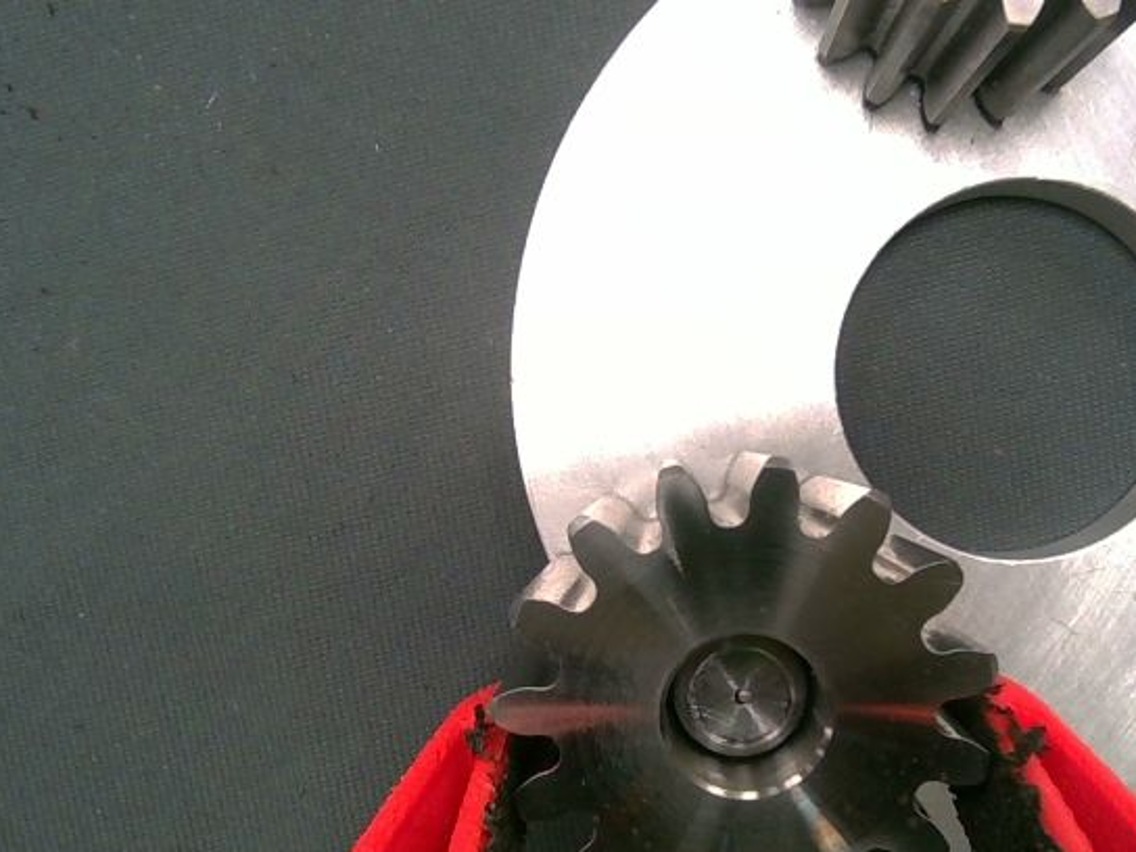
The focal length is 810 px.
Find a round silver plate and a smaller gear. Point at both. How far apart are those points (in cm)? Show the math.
Round silver plate: pixel (681, 314), depth ≈ 10.4 cm
Smaller gear: pixel (750, 775), depth ≈ 8.0 cm
Gap in the image plane ≈ 5.2 cm
Depth gap = 10.4 - 8.0 = 2.4 cm
Distance = √(gap in the image plane² + depth gap²) = √(5.2² + 2.4²) = 5.7 cm
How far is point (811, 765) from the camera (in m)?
0.079
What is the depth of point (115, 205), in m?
0.110
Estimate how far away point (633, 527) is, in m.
0.080
